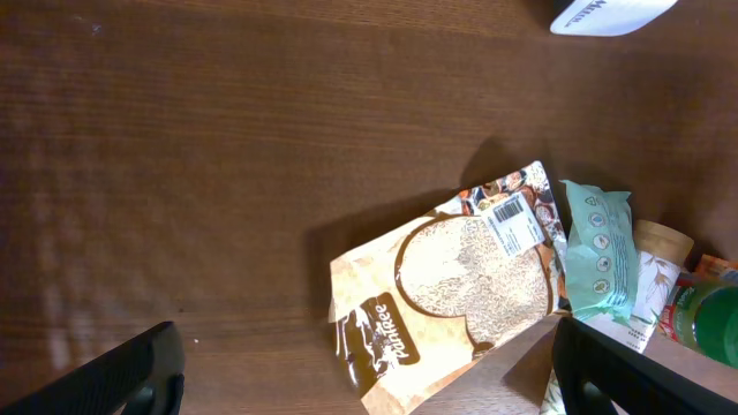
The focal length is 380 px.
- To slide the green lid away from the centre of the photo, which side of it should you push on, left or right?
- left
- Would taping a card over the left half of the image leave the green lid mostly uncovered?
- yes
